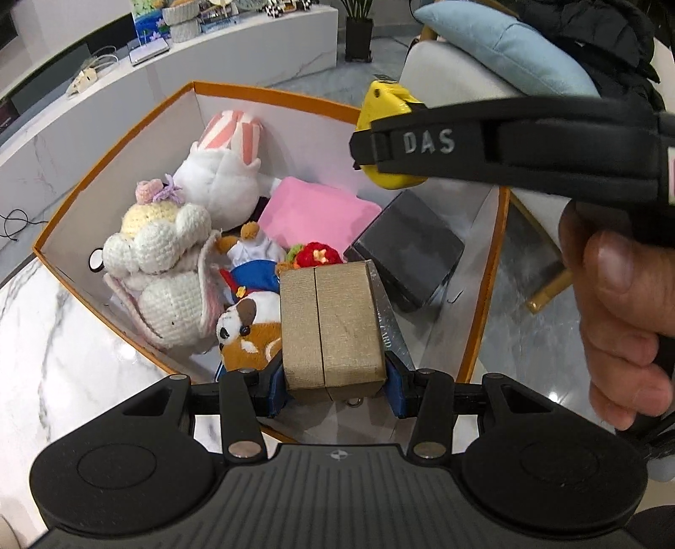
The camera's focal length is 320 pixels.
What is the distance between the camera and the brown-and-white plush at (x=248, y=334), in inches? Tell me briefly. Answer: Somewhere near 6.9in.
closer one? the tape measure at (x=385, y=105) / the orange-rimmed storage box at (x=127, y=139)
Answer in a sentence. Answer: The nearer one is the tape measure.
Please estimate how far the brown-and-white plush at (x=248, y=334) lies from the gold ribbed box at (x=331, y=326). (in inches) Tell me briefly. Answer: Around 2.5in, point to point.
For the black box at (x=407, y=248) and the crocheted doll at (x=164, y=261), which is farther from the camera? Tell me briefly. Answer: The black box.
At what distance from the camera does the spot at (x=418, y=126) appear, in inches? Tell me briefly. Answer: About 3.1in from the camera.
